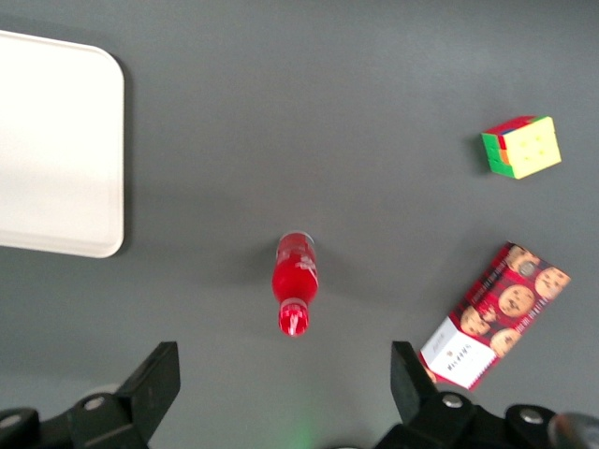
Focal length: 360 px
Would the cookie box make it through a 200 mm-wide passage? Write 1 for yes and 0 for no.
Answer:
1
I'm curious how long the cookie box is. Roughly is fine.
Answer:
227 mm.
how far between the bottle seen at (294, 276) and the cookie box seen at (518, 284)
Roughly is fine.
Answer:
328 mm.
